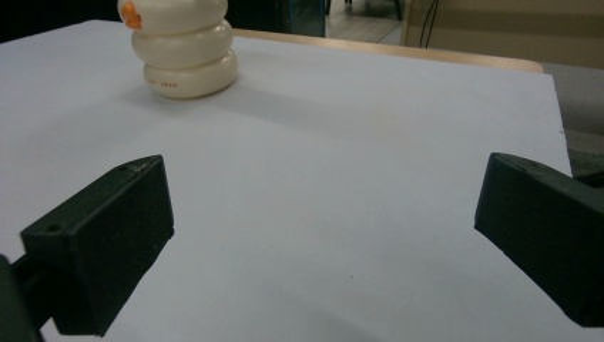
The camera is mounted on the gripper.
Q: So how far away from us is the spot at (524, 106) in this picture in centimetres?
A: Close to 28.0 cm.
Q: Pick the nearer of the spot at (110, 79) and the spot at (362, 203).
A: Going with the spot at (362, 203).
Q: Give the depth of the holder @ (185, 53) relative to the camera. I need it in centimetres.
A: I'd say 29.7 cm.
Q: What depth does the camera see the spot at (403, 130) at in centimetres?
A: Approximately 26.0 cm.
